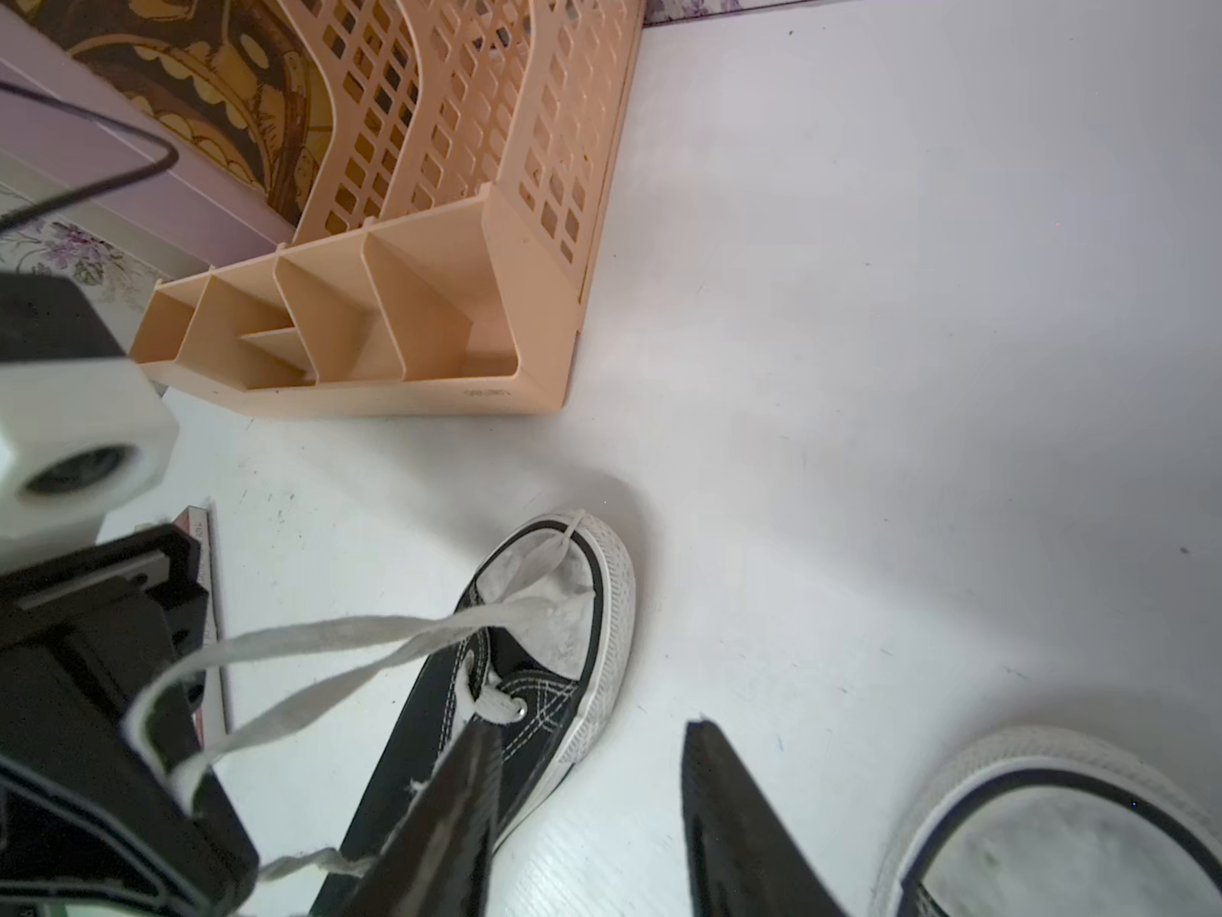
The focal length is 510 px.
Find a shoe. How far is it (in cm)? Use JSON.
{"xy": [531, 679], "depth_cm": 20.7}
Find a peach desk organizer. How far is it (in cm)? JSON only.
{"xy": [419, 303], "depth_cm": 30.3}
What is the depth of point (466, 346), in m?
0.334
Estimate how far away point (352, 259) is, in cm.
29.7
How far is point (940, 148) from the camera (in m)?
0.239
